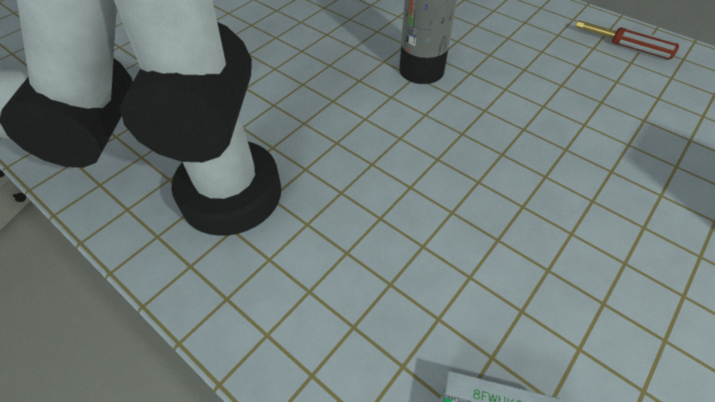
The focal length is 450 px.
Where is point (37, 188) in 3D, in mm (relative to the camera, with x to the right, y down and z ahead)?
(-342, -13, 478)

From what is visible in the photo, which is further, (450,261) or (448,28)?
(448,28)

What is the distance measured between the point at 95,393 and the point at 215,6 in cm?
86.5

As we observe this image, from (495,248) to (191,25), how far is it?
319 millimetres

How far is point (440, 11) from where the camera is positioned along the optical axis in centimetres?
50.0

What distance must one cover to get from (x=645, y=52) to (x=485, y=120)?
27.0 cm

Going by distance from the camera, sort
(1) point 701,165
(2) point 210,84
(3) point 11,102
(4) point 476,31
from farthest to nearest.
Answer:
1. (4) point 476,31
2. (1) point 701,165
3. (3) point 11,102
4. (2) point 210,84

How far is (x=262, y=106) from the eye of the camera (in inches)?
21.85

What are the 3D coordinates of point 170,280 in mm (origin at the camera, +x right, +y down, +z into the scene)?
(-172, 73, 411)

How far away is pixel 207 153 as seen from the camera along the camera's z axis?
1.165ft

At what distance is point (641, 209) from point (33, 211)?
4.879 ft

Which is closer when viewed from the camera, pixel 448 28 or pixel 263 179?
pixel 263 179

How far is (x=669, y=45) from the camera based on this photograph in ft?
1.929

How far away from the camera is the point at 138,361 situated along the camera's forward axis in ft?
3.390

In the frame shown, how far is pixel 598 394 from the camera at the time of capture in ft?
1.141

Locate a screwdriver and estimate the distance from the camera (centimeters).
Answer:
[635, 41], 60.4 centimeters

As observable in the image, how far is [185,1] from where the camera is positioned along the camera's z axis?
278mm

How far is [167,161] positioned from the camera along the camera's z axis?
0.500 m
